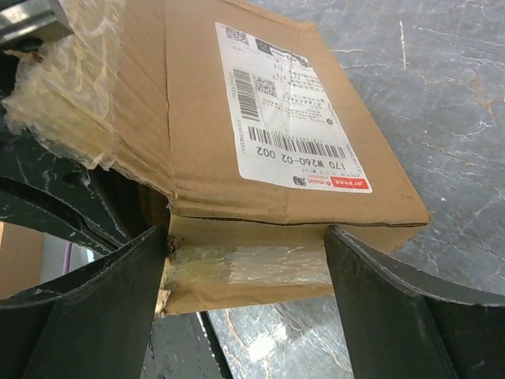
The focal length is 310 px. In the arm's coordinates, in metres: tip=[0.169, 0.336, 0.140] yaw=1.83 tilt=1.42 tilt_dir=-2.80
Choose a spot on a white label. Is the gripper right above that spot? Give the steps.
White label: at (292, 142)
Going straight down, the gripper lands at: (247, 233)
Error right in the picture ~ 0.028 m
Error up in the picture ~ 0.042 m
Picture right, in the arm's axes = (cos(yaw), sin(yaw)) = (cos(1.83), sin(1.83)) = (-0.256, 0.967)
Picture up, in the arm's axes = (-sin(yaw), cos(yaw)) = (-0.967, -0.256)
Move = error right * picture right + error up * picture up = 0.028 * (-0.256, 0.967) + 0.042 * (-0.967, -0.256) = (-0.048, 0.016) m
Target = tip + move = (0.169, 0.336) + (-0.048, 0.016) = (0.121, 0.352) m
Distance to move = sqrt((-0.048)**2 + 0.016**2) = 0.051 m
Lined up (within 0.02 m)? 0.051 >= 0.02, so no
